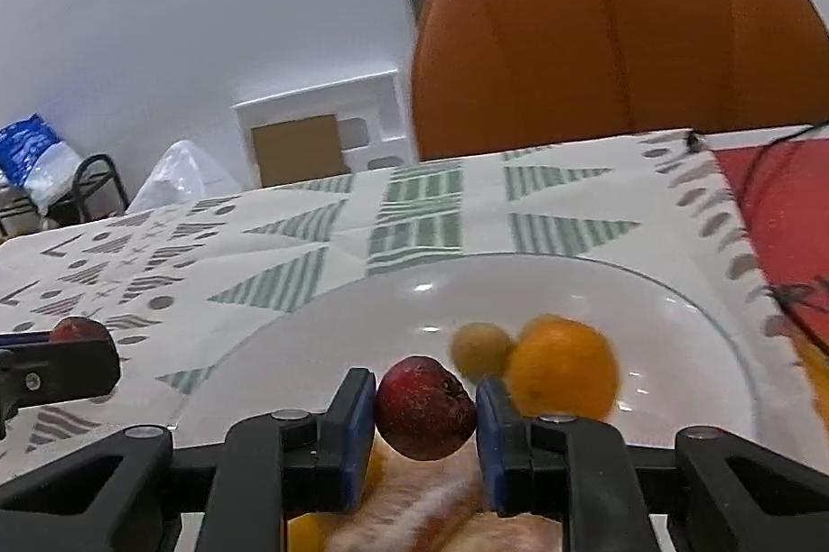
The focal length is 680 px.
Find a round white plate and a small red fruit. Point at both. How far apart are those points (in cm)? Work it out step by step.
Round white plate: pixel (684, 372), depth ≈ 22.4 cm
Small red fruit: pixel (423, 409), depth ≈ 12.7 cm
Gap across the image ≈ 9.3 cm
Depth gap = 22.4 - 12.7 = 9.7 cm
Straight-line distance = √(gap across the image² + depth gap²) = √(9.3² + 9.7²) = 13.4 cm
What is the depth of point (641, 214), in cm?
38.5
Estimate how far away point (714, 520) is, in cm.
6.9
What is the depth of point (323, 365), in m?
0.29
